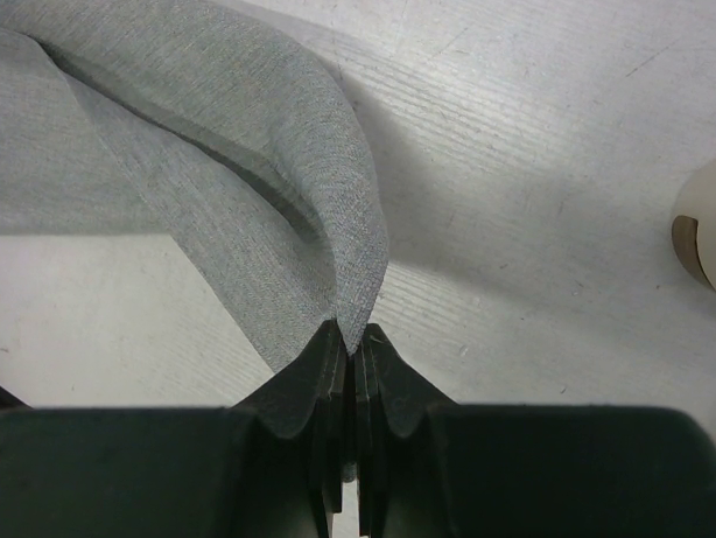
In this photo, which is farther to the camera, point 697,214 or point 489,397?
point 489,397

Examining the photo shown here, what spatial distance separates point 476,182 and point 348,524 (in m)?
0.226

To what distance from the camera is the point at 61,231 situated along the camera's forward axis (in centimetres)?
32.8

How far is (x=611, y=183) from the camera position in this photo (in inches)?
8.28

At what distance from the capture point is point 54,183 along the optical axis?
1.018 feet

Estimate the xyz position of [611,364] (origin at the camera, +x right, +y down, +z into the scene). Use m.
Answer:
(0.124, 0.047, 0.225)

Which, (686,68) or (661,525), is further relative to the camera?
(686,68)

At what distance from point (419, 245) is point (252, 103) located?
4.62 inches

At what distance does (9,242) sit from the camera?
350 millimetres

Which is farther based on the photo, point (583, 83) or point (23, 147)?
point (23, 147)

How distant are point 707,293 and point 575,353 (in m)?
0.062

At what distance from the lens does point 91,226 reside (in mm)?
317

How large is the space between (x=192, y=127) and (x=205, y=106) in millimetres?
16

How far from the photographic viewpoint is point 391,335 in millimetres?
259

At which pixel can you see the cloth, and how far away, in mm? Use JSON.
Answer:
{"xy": [217, 138], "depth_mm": 262}

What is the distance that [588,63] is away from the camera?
8.04 inches

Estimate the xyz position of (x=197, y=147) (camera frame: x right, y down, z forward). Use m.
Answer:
(-0.095, -0.072, 0.269)

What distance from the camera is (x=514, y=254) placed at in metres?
0.230
